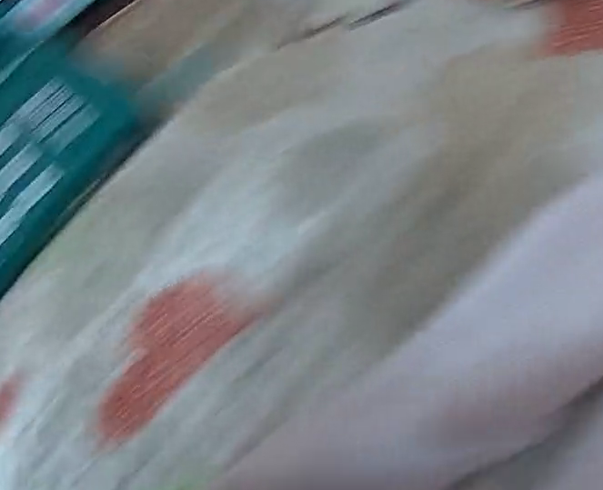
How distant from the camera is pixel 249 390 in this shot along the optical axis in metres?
0.210

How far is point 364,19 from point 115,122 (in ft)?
0.618

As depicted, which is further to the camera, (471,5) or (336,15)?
(336,15)

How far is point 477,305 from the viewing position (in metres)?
0.152

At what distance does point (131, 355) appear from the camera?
0.840 feet

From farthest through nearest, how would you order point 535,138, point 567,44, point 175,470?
1. point 567,44
2. point 535,138
3. point 175,470

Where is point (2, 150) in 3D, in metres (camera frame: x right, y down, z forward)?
(-0.225, -0.083, 0.382)

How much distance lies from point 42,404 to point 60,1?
418 mm

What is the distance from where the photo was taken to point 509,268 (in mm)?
153

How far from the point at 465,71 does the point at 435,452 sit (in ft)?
0.736

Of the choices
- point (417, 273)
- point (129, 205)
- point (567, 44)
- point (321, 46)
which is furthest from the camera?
point (321, 46)

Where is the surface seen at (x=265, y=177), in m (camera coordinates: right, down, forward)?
(-0.020, -0.037, 0.302)

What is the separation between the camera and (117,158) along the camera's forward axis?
0.386 m

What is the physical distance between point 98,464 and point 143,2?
422mm

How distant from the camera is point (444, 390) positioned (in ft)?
0.479

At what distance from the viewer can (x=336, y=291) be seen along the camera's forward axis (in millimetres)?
231

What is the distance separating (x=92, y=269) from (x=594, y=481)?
0.279 m

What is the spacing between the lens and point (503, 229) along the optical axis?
0.219 meters

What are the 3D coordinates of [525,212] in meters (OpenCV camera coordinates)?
(0.092, -0.017, 0.221)

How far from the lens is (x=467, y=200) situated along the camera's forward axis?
23.8cm

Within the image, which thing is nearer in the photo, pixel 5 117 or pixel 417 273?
pixel 417 273

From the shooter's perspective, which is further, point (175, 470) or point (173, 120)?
point (173, 120)

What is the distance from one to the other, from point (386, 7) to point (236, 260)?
0.234 meters
